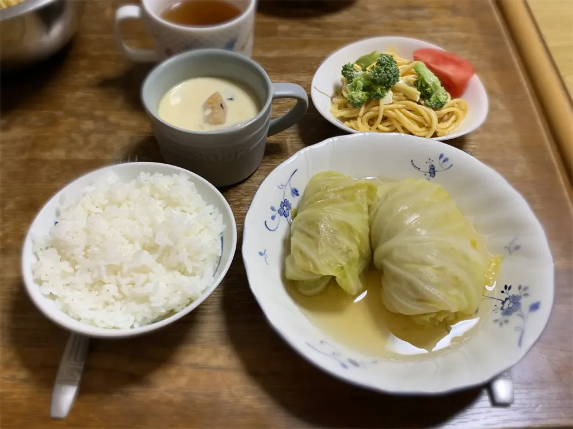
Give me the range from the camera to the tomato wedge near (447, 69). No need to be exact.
The tomato wedge near (447, 69) sits about 52 cm away.
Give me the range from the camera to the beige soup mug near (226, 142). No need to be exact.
The beige soup mug near (226, 142) sits about 42 cm away.
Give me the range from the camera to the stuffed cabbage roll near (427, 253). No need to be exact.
The stuffed cabbage roll near (427, 253) sits about 39 cm away.
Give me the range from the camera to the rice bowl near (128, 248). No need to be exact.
The rice bowl near (128, 248) sits about 38 cm away.
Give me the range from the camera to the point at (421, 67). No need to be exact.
The point at (421, 67) sits about 51 cm away.
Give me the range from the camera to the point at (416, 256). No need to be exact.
The point at (416, 256) sits about 39 cm away.
